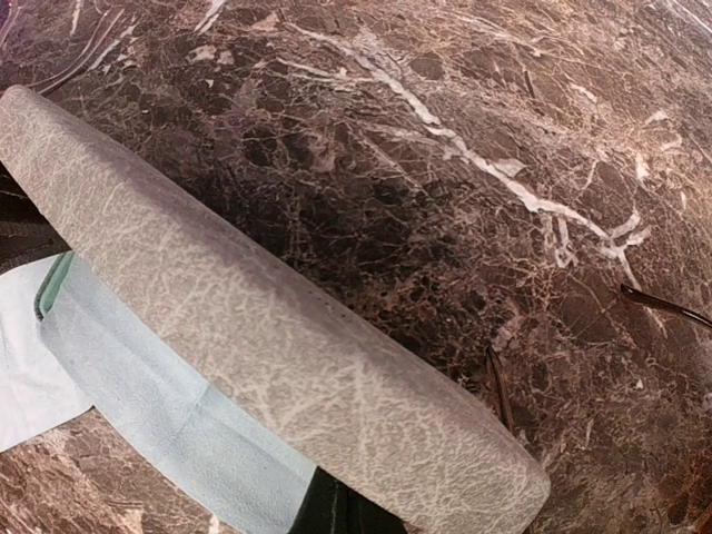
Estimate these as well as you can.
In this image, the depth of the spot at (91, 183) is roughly 0.058 m.
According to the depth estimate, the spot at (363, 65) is 0.156 m from the camera.
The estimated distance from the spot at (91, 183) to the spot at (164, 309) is 0.029 m.
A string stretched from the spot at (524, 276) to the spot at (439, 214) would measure 0.041 m.
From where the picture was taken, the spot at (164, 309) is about 0.054 m away.
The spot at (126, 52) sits 0.168 m from the camera.
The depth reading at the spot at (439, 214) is 0.141 m.
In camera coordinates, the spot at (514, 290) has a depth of 0.134 m.
